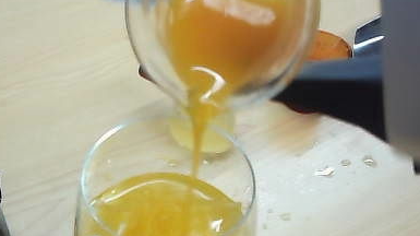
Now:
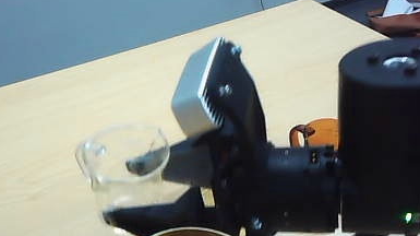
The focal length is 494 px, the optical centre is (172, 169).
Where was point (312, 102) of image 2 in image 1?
hidden
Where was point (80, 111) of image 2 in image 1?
[52, 15]
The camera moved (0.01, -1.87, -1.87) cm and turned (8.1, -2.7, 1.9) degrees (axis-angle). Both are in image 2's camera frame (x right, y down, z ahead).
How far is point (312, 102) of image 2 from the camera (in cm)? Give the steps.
Same point in image 1: hidden, so can't triangulate
Depth ≈ 65.0 cm
